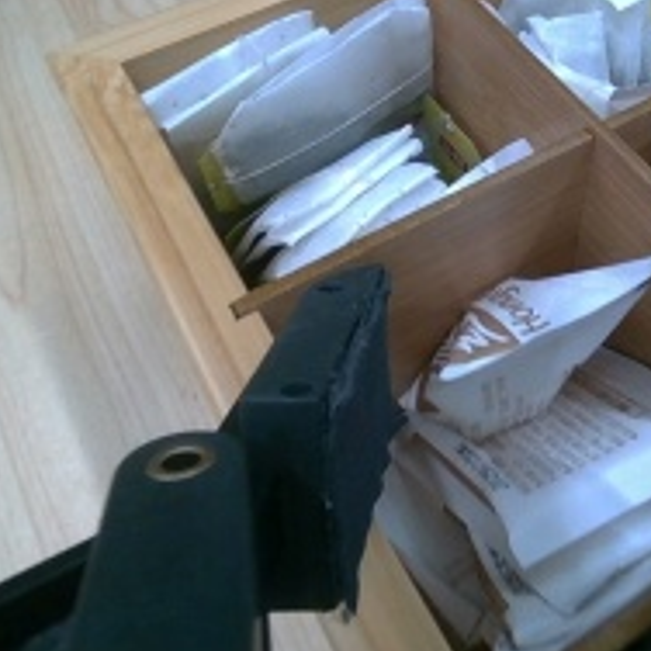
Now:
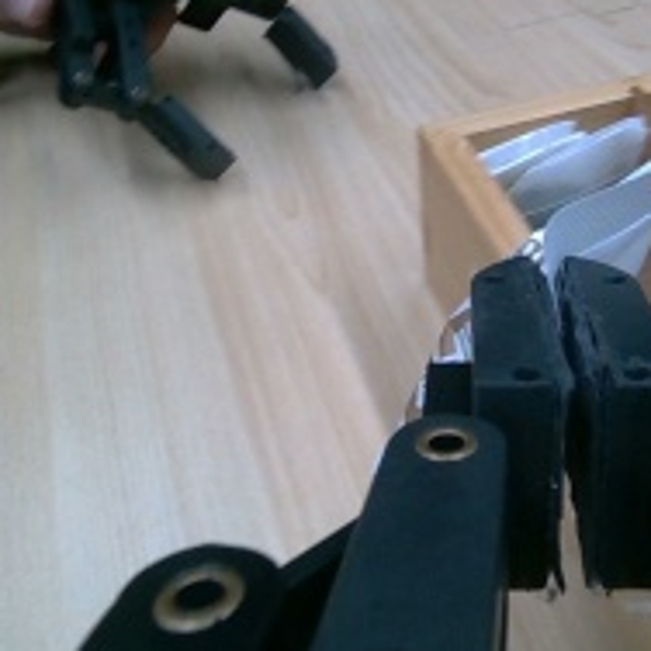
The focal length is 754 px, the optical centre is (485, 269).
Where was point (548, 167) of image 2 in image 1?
[273, 96]
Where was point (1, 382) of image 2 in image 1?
out of view
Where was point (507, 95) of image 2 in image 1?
out of view
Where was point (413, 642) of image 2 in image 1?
on the gripper
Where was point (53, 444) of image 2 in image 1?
out of view
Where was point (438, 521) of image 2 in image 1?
on the gripper
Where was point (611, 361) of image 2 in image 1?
on the gripper
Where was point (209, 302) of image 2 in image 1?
out of view
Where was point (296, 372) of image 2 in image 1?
out of view
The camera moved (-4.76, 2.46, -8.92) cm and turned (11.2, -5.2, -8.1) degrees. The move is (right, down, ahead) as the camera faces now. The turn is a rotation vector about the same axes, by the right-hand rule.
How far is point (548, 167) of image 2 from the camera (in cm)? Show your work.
Same point in image 1: (273, 96)
Lens distortion: small
Without the rotation = (273, 96) rotated by (-11.2, 5.2, 8.1) degrees = (365, 226)
Parallax in x = 365 − 548 = -183 px
Pixels from centre = 365 − 485 = -120 px
Depth = (focal length × move right − pixels from centre × move ahead) ÷ parallax = (754 × (-4.76) − (-120) × (-8.92)) ÷ (-183) = (-3589.04 − 1070.4) ÷ (-183) = -4659.44 ÷ (-183) = 25.5 cm
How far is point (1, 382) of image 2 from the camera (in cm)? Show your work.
Same point in image 1: out of view, so can't triangulate
Depth ≈ 26.8 cm
